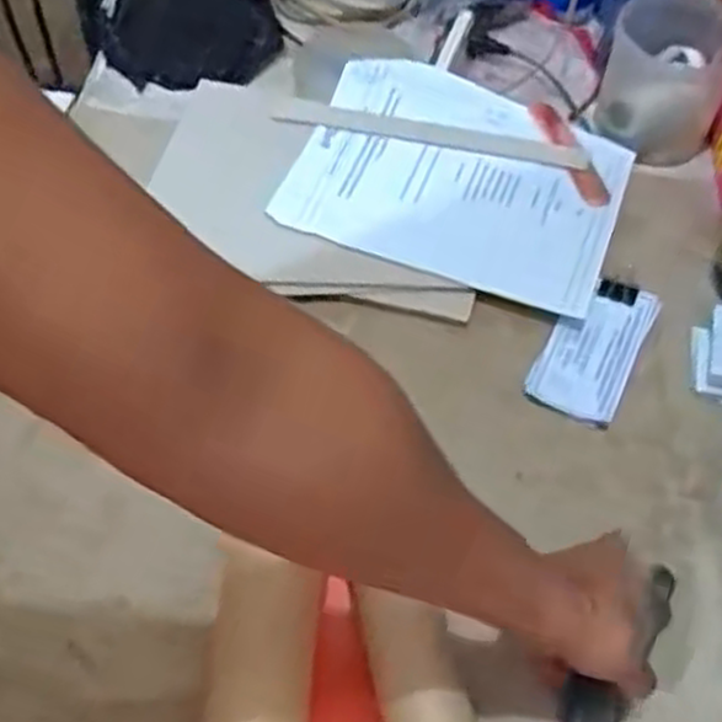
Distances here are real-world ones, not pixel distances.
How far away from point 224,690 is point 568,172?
0.510 m

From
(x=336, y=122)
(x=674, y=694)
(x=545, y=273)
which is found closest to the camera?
(x=674, y=694)

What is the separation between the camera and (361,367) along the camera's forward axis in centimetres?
36.1

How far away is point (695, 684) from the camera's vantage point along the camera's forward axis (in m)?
0.584

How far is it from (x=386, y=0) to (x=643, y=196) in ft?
1.155

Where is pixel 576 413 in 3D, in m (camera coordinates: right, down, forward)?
(0.167, 0.040, 0.687)

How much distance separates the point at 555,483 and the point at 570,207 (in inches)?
9.94

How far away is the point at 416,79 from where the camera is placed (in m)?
0.845

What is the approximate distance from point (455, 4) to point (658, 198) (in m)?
0.303

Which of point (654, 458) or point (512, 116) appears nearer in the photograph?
point (654, 458)

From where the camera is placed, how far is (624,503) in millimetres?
652

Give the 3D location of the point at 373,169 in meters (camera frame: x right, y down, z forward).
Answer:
(0.014, -0.171, 0.811)

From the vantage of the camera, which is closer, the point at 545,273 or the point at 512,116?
the point at 545,273

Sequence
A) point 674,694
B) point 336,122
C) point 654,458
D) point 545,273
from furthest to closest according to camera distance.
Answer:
1. point 336,122
2. point 545,273
3. point 654,458
4. point 674,694

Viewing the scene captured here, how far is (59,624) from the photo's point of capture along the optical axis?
60.3 cm

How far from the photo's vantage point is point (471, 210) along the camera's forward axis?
2.568 ft

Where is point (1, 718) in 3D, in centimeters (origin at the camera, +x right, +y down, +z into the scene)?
(-21.8, 22.0, 58.2)

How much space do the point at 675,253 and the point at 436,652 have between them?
390 mm

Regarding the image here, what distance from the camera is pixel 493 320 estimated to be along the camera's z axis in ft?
2.416

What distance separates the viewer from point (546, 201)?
775 mm

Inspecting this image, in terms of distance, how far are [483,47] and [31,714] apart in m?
0.695

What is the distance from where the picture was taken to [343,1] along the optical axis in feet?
3.070

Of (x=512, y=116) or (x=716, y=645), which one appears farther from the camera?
(x=512, y=116)
